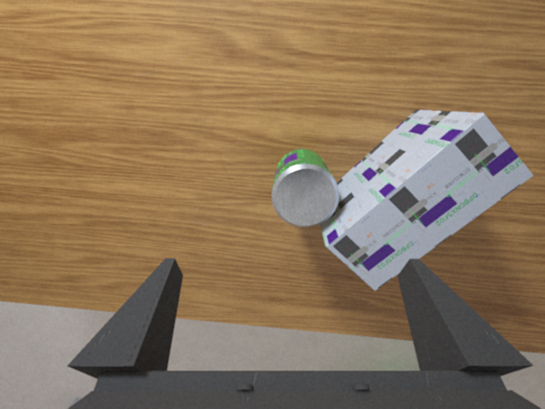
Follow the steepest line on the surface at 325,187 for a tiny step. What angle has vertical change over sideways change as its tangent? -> 0 deg.
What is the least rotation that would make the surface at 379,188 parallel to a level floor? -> 90 deg.
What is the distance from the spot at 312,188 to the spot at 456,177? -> 13.3 centimeters.
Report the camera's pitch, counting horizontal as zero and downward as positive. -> 69 deg.
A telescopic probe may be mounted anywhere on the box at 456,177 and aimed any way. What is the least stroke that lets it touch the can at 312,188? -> 1.0 centimeters.
